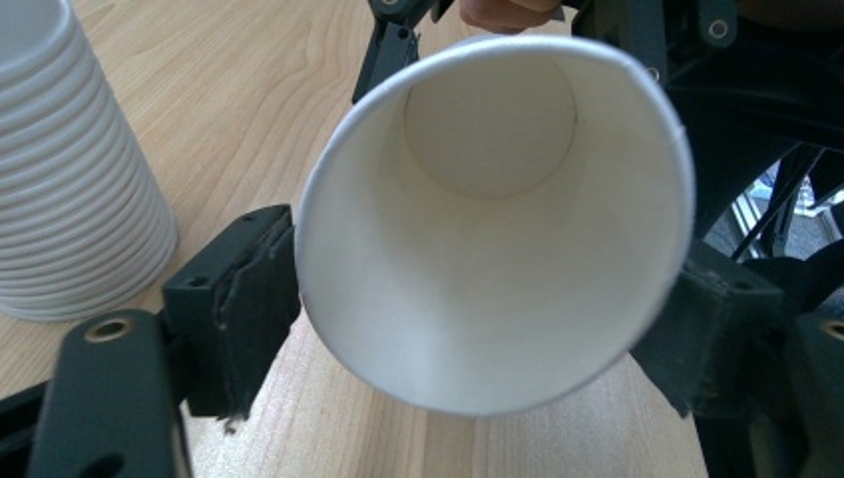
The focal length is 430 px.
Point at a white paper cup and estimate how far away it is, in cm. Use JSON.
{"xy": [494, 230], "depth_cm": 12.0}
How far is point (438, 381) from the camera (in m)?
0.101
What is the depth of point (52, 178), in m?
0.130
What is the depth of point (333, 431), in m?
0.156
